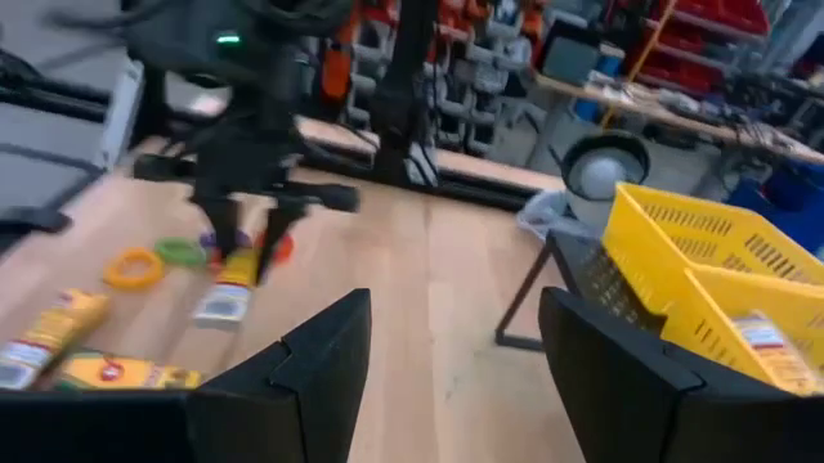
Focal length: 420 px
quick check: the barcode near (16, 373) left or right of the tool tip Should be left.
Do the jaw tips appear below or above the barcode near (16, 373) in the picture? In the picture, the jaw tips are above the barcode near (16, 373).
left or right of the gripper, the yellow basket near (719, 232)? Looks like right.
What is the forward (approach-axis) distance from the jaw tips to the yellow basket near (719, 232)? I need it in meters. Around 0.259 m to go.
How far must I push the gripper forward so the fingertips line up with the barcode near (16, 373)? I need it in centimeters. About 14.4 cm, forward only.
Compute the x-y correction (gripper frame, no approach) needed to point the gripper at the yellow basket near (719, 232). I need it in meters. The gripper should go 0.270 m right and 0.076 m down.
